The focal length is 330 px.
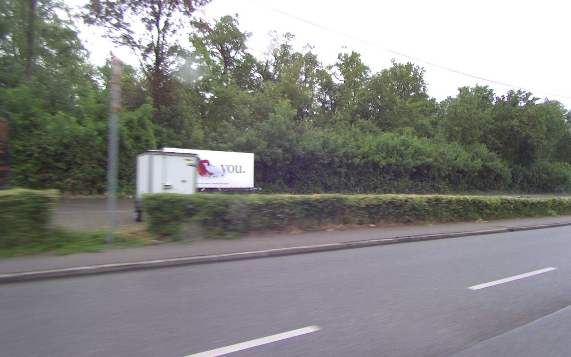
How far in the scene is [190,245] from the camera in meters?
6.88

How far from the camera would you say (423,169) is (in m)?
37.9

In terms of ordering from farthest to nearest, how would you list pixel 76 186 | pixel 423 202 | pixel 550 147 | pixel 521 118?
pixel 550 147, pixel 521 118, pixel 76 186, pixel 423 202

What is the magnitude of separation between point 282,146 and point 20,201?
22.9m

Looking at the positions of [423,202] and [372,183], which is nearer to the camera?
[423,202]

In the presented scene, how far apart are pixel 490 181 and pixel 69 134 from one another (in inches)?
2234

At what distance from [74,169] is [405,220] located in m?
15.9

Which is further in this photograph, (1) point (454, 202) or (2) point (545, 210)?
(2) point (545, 210)

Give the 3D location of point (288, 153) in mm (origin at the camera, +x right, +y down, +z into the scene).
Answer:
(216, -2055, 28227)

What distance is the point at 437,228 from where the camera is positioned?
1050 centimetres

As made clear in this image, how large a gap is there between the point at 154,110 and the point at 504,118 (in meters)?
56.5

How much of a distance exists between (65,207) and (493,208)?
1746cm

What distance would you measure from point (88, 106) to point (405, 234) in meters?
16.4

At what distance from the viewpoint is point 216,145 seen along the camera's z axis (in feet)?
86.8

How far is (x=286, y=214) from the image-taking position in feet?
29.7

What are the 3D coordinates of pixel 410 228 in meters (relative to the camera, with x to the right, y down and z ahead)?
(3.83, 1.48, 10.18)

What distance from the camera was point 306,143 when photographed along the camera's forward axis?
2845 centimetres

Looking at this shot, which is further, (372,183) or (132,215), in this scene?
(372,183)

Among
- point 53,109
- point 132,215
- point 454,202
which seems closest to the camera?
point 132,215

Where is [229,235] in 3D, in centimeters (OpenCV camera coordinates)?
(-131, 128, 772)

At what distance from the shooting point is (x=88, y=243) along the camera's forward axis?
6352mm

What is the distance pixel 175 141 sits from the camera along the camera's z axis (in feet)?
74.6

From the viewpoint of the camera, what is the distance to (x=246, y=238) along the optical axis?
7.62 m
